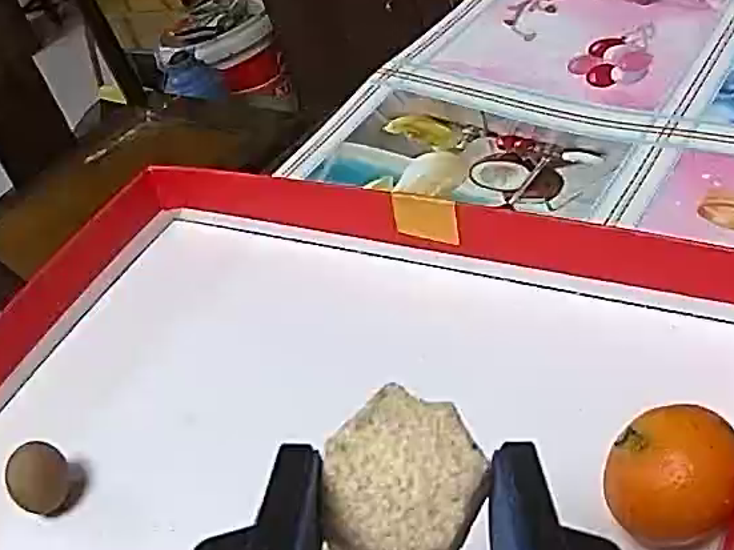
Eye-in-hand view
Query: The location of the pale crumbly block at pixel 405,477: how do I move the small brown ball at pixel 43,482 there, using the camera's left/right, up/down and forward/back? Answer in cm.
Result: 11.2 right; 3.8 up; 11.9 back
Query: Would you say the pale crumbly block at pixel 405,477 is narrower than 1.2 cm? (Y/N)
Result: N
